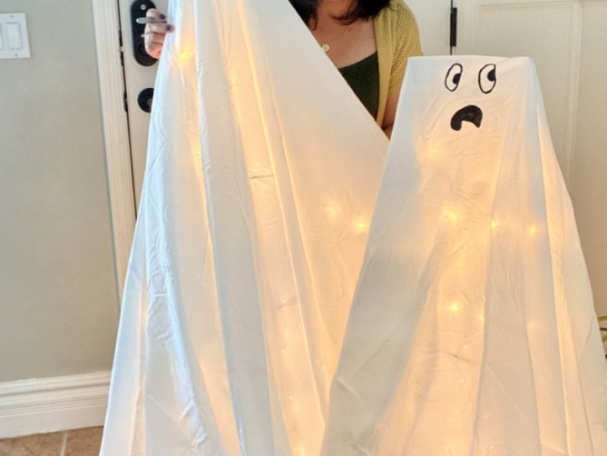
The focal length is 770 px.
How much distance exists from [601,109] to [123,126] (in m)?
1.24

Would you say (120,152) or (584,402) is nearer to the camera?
(584,402)

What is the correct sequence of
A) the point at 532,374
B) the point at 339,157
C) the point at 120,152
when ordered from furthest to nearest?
the point at 120,152 > the point at 339,157 > the point at 532,374

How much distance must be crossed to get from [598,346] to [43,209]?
1.39 meters

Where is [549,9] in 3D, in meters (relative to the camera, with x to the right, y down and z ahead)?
(0.66, -0.58, 2.07)

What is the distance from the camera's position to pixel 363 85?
5.65ft

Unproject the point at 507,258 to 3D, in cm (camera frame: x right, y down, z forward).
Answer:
(33, 5, 128)

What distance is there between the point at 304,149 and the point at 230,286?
334mm

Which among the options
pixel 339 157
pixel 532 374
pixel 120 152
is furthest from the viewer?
pixel 120 152

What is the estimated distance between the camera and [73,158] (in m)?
1.99

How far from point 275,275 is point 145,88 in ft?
2.51

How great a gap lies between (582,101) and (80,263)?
1.42m

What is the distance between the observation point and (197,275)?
1413 mm

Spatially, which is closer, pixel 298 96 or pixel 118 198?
pixel 298 96

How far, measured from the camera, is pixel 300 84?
4.88ft

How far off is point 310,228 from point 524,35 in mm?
966

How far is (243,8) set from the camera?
56.5 inches

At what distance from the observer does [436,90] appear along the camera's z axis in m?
1.34

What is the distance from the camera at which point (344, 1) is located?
5.62 feet

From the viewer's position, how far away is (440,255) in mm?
1344

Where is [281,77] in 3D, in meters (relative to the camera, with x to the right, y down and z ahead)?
(-0.04, -0.29, 1.48)

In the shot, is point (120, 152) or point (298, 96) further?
point (120, 152)

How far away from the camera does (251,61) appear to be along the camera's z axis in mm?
1443
